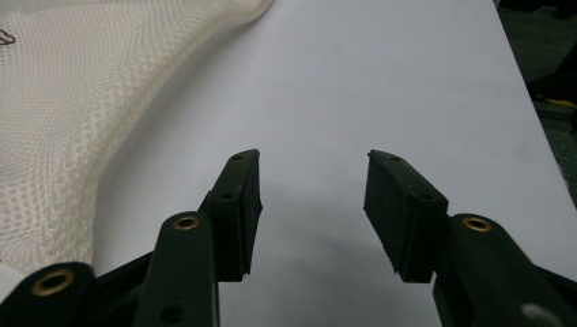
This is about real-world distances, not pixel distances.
Let me check the distance from the point at x=293, y=102 to the point at x=453, y=299.
Straight line: 13.7cm.

is the point at x=211, y=32 more distant from the lens than the point at x=37, y=211
(yes/no)
yes

Need depth of the point at x=272, y=121 from the camera.
16.9cm or so.

Compute the depth of the point at x=483, y=121 in camera coordinates.
About 16.5cm from the camera.

